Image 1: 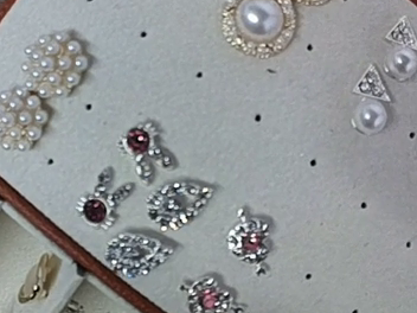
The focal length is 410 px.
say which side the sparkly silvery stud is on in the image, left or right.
left
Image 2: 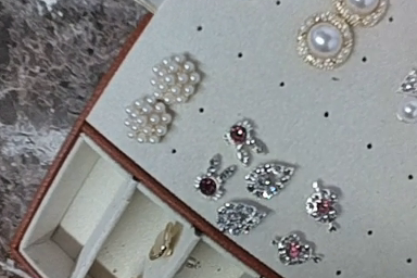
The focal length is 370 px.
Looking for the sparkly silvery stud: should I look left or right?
right
